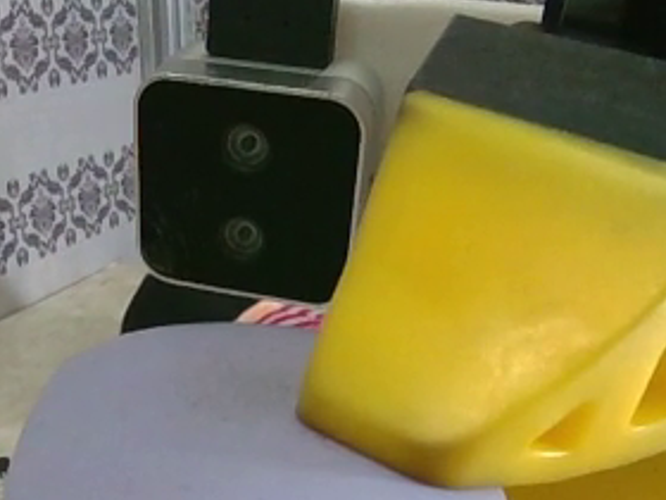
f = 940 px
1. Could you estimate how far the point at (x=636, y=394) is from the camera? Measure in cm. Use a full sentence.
Seen from the camera, the point at (x=636, y=394) lies at a depth of 8.1cm.
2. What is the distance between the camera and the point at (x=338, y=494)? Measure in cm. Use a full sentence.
Looking through the camera, the point at (x=338, y=494) is about 7.0cm away.
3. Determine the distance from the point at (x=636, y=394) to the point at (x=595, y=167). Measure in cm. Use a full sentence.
From the point at (x=636, y=394) to the point at (x=595, y=167) it is 2.0cm.
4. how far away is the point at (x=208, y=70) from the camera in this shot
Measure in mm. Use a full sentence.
The point at (x=208, y=70) lies at roughly 170mm from the camera.
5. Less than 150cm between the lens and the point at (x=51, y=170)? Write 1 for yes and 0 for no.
1
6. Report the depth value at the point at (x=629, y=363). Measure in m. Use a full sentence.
From the viewpoint of this photo, the point at (x=629, y=363) is 0.078m away.
